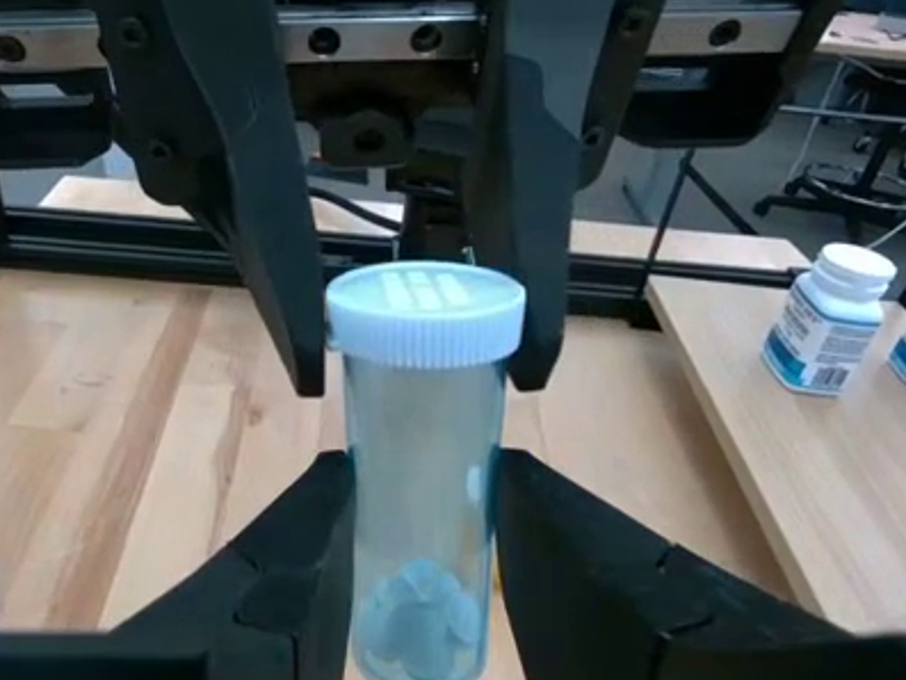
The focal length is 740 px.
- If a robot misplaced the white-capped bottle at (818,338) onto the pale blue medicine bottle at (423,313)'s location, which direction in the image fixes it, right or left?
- right
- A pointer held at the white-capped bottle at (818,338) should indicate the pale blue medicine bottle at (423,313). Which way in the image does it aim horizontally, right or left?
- left
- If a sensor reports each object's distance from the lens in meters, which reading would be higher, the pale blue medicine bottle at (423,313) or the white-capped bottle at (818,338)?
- the white-capped bottle
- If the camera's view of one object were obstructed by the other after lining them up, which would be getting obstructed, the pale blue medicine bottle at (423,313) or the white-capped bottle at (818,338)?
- the white-capped bottle
